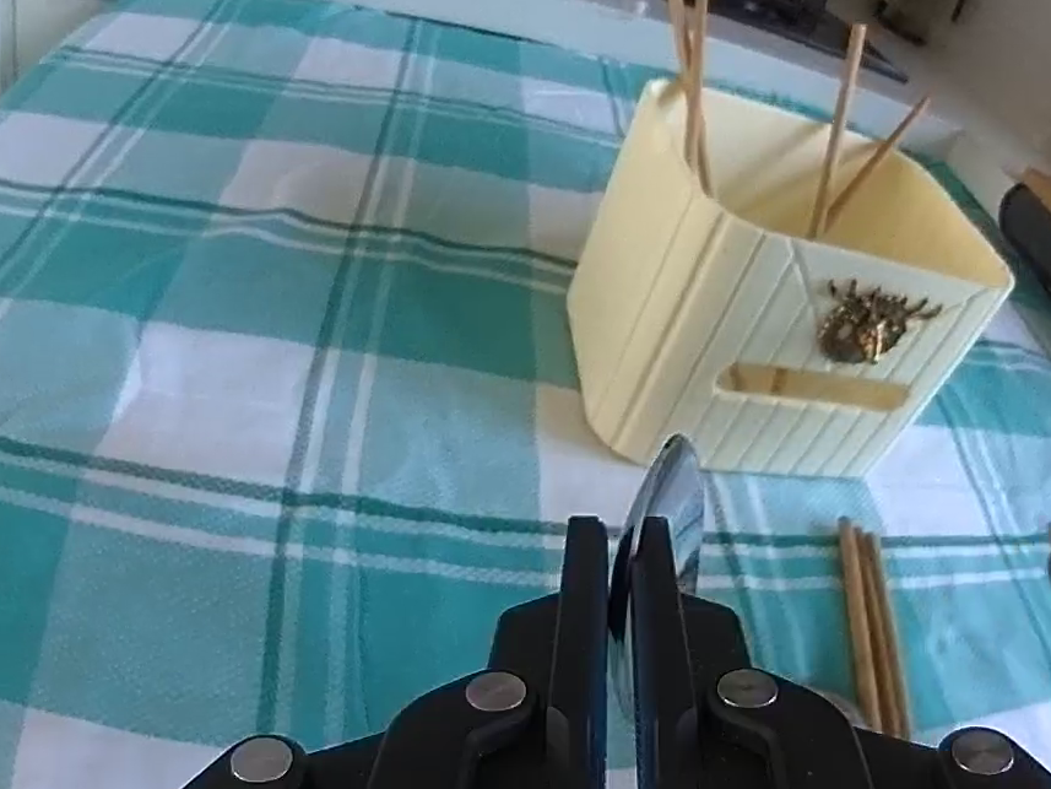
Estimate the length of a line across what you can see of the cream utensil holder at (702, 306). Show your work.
Physical size ≈ 17.4 cm
Opposite edges: (589, 239), (949, 374)
Size in pixels = √((949 - 589)² + (374 - 239)²) = 384 px
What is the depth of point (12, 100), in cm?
36.4
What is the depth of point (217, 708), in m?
0.188
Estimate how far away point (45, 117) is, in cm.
36.5
